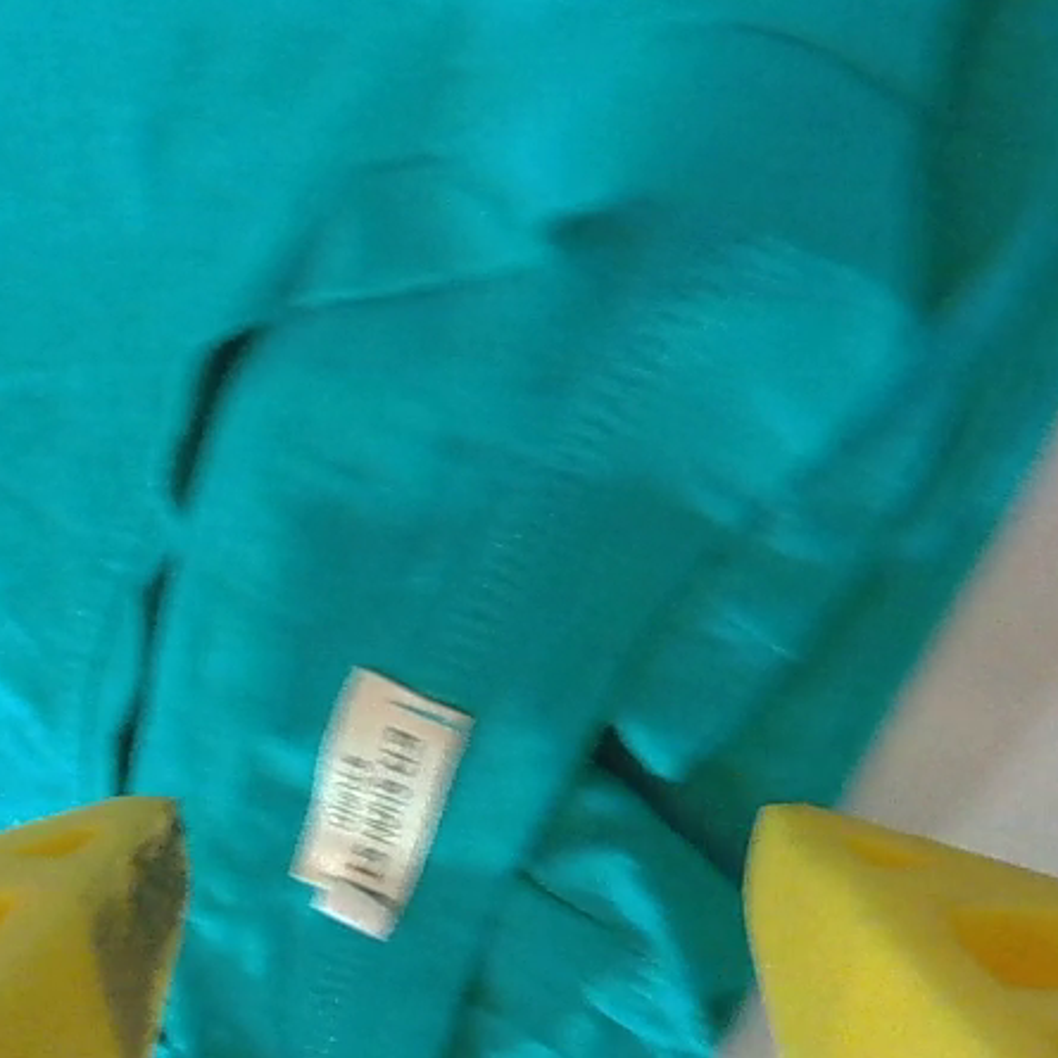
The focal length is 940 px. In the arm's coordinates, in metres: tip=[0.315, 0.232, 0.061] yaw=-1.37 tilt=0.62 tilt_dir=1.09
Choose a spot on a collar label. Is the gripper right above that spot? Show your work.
Collar label: at (379, 797)
Where the gripper would land: (591, 747)
Error right in the picture ≈ -0.028 m
Error up in the picture ≈ -0.010 m
Picture right, in the arm's axes = (cos(yaw), sin(yaw)) = (cos(-1.37), sin(-1.37)) = (0.199, -0.980)
Picture up, in the arm's axes = (-sin(yaw), cos(yaw)) = (0.980, 0.199)
Move = error right × picture right + error up × picture up = -0.028 × (0.199, -0.980) + (-0.010) × (0.980, 0.199) = (-0.015, 0.025) m
Target = tip + move = (0.315, 0.232) + (-0.015, 0.025) = (0.300, 0.257) m
Distance to move = √((-0.015)² + 0.025²) = 0.029 m
Lined up (within 0.02 m)? 0.029 ≥ 0.02, so no
